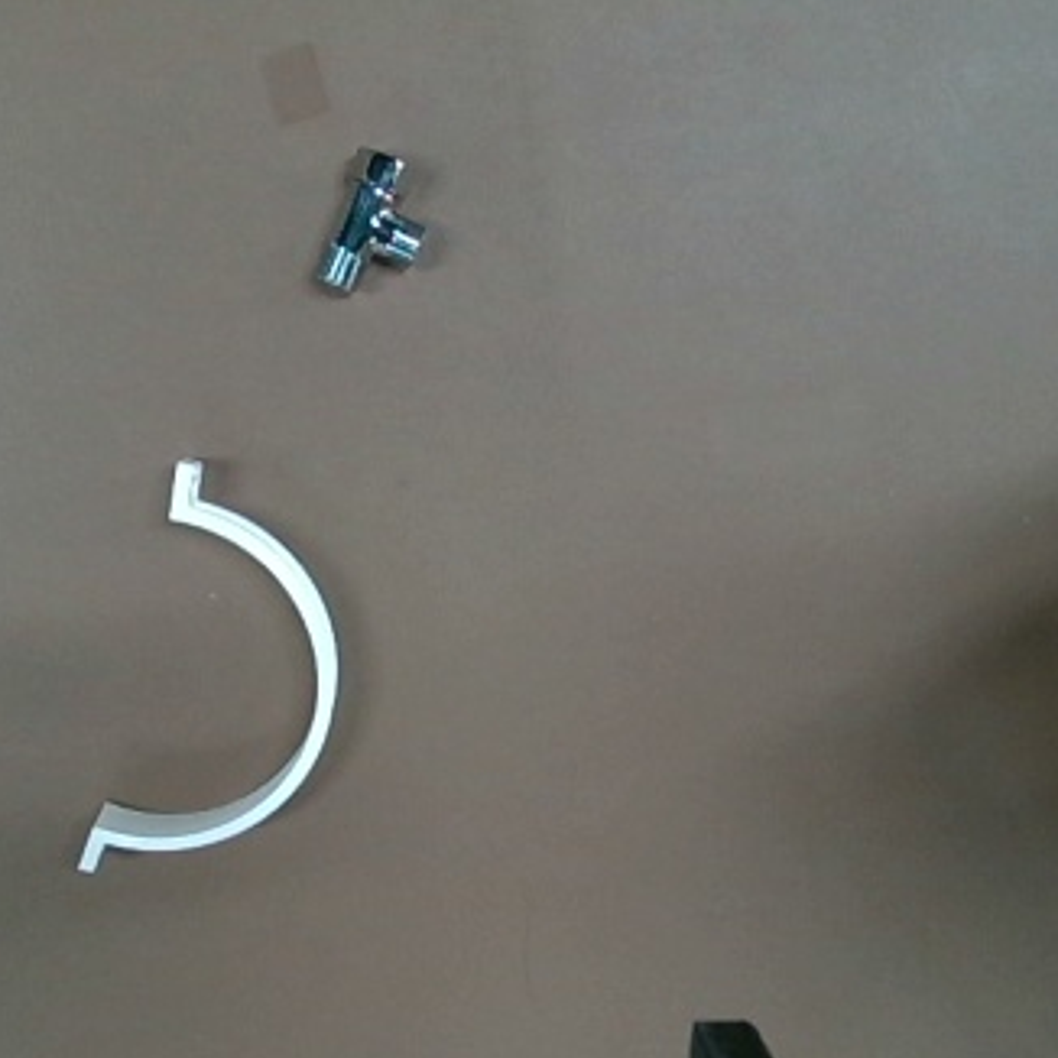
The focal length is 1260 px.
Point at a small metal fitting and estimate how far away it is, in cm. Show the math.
Position in the image: (378, 232)
Edges: (344, 217), (424, 243)
Size in pixels = √((424 − 344)² + (243 − 217)²) = 84 px
True size ≈ 3.6 cm
Depth = focal length × true size ÷ size in pixels = 1260 × 3.6 ÷ 84 = 54.0 cm
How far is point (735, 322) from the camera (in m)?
0.551
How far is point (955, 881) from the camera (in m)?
0.596
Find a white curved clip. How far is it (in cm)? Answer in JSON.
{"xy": [124, 825], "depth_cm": 57.7}
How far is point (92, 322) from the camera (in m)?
0.550
